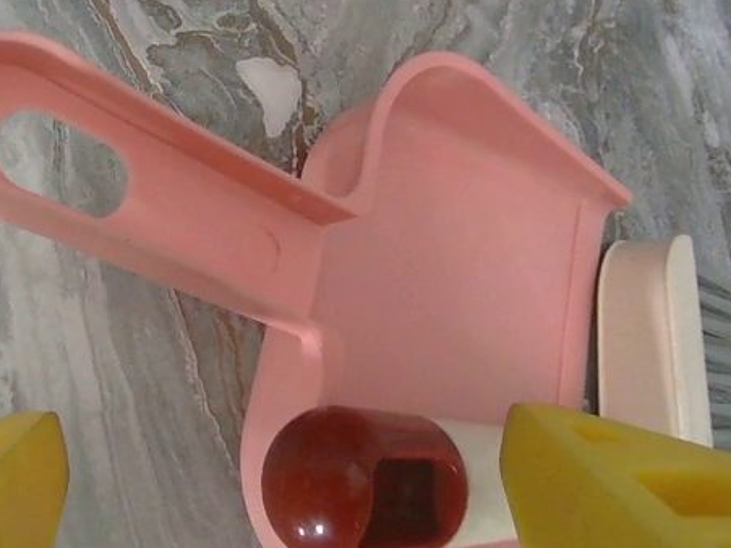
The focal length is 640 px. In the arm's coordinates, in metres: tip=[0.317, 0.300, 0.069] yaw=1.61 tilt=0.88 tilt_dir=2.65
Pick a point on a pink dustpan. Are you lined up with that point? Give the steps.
Pink dustpan: at (417, 271)
Where the gripper would land if it went straight down: (162, 423)
Gap right in the image ≈ 0.073 m
Gap up in the image ≈ 0.037 m
Image right, in the arm's axes = (cos(yaw), sin(yaw)) = (cos(1.61), sin(1.61)) = (-0.039, 0.999)
Image up, in the arm's axes = (-sin(yaw), cos(yaw)) = (-0.999, -0.039)
Move = gap right × image right + gap up × image up = 0.073 × (-0.039, 0.999) + 0.037 × (-0.999, -0.039) = (-0.040, 0.071) m
Goal = tip + move = (0.317, 0.300) + (-0.040, 0.071) = (0.277, 0.371) m
Length of the move = √((-0.040)² + 0.071²) = 0.081 m
Lined up (within 0.02 m)? 0.081 ≥ 0.02, so no
